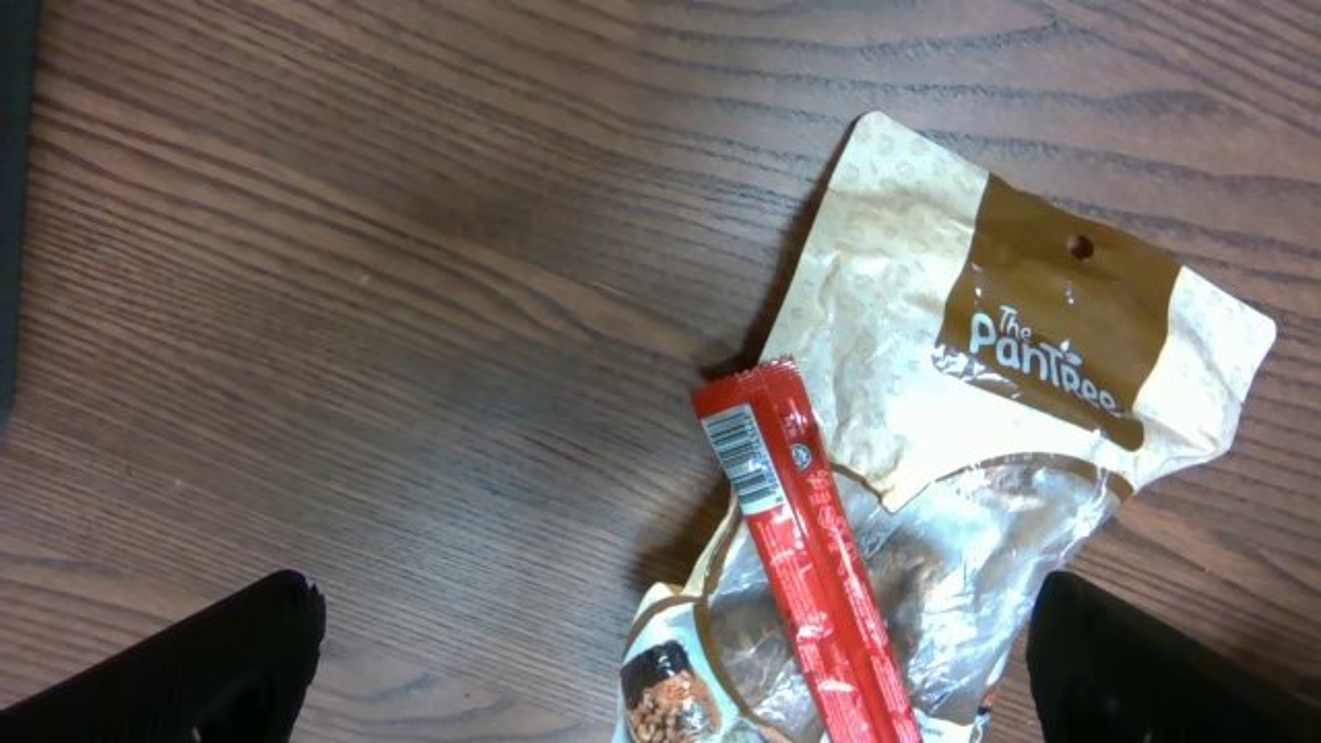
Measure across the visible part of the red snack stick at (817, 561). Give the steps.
Actual span ~ 2.8 cm
Endpoints: (769, 581), (855, 546)
Apparent span = sqrt((855 - 769)**2 + (581 - 546)**2) = 93 px
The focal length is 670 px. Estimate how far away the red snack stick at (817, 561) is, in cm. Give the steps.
Depth = focal length * actual span / apparent span = 670 * 2.8 / 93 = 20.2 cm
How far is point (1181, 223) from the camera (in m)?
0.205
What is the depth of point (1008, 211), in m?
0.200
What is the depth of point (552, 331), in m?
0.215
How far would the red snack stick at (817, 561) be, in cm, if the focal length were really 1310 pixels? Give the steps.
Depth = focal length * actual span / apparent span = 1310 * 2.8 / 93 = 39.4 cm
